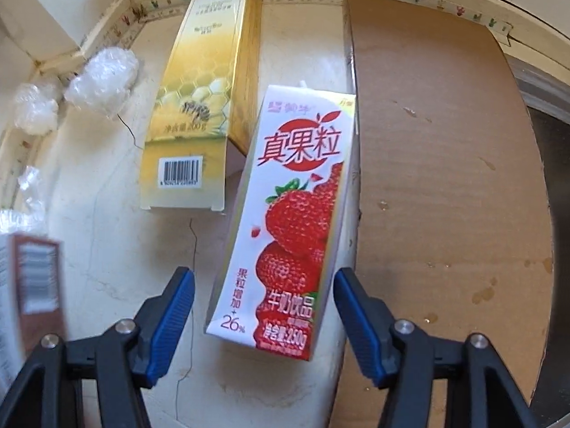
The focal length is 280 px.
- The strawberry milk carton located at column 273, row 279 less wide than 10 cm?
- Yes.
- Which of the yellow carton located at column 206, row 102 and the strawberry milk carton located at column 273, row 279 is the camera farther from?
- The yellow carton.
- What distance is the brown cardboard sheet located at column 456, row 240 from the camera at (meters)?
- About 0.130 m.
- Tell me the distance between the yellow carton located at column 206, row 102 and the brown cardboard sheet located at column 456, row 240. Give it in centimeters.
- About 16.4 cm.
